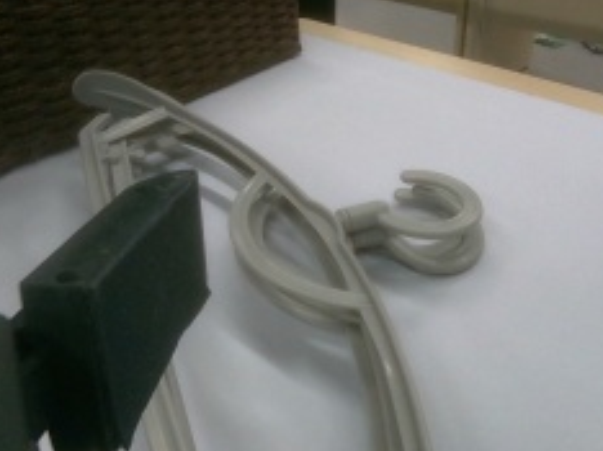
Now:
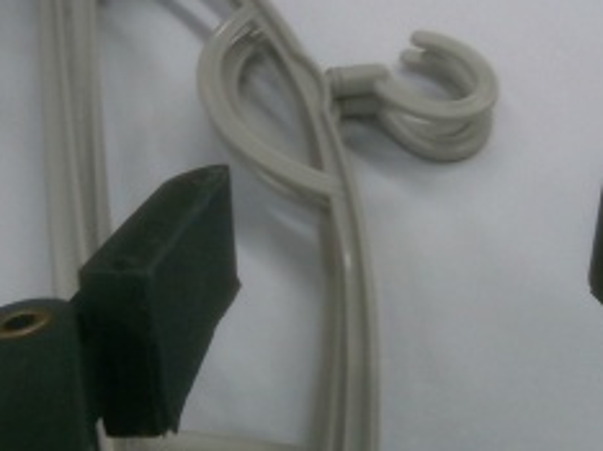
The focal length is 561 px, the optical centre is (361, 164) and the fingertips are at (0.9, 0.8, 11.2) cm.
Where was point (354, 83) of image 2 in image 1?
[361, 219]
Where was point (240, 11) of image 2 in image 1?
[255, 178]
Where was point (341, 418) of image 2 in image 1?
out of view
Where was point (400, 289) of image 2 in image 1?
[435, 389]
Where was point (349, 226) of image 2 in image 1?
[381, 332]
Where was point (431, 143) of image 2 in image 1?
[435, 260]
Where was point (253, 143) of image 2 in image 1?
[281, 273]
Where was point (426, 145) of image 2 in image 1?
[431, 263]
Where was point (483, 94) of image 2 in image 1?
[469, 210]
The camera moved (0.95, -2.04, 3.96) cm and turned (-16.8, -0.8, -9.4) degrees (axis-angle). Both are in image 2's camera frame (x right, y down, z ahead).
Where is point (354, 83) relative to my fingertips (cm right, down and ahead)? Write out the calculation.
Match in image 1: (361, 219)
Lens distortion: small
Corrected for the turn = (361, 219) rotated by (16.8, 0.8, 9.4) degrees = (373, 54)
Shift in y = 54 - 83 = -29 px
Pixels from centre = 54 - 164 = -110 px
Depth = (focal length * move down - pixels from centre * move ahead) / shift = (561 * (-2.04) - (-110) * 3.96) / (-29) = (-1144.44 - (-435.6)) / (-29) = -708.84 / (-29) = 24.4 cm
Right of the camera = (x - centre x) * depth / focal length = (354 - 361) * 24.4 / 561 = -0.3 cm
Down from the camera = (y - centre y) * depth / focal length = (83 - 164) * 24.4 / 561 = -3.5 cm
From the fingertips = (right, down, depth) - fingertips = (-0.3, -3.5, 24.4) - (0.9, 0.8, 11.2) = (-1.2, -4.3, 13.2) cm
Between the fingers? no
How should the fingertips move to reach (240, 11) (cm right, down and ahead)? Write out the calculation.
Match in image 1: (255, 178)
Lens distortion: small
Corrected for the turn = (255, 178) rotated by (16.8, 0.8, 9.4) degrees = (272, -7)
Shift in x = 272 - 240 = 32 px
Pixels from centre = 272 - 361 = -89 px
Depth = (focal length * move right - pixels from centre * move ahead) / shift = (561 * 0.95 - (-89) * 3.96) / 32 = (532.95 - (-352.44)) / 32 = 885.39 / 32 = 27.7 cm
Right of the camera = (x - centre x) * depth / focal length = (240 - 361) * 27.7 / 561 = -6.0 cm
Down from the camera = (y - centre y) * depth / focal length = (11 - 164) * 27.7 / 561 = -7.6 cm
From the fingertips = (right, down, depth) - fingertips = (-6.0, -7.6, 27.7) - (0.9, 0.8, 11.2) = (-6.9, -8.4, 16.5) cm
Between the fingers? no
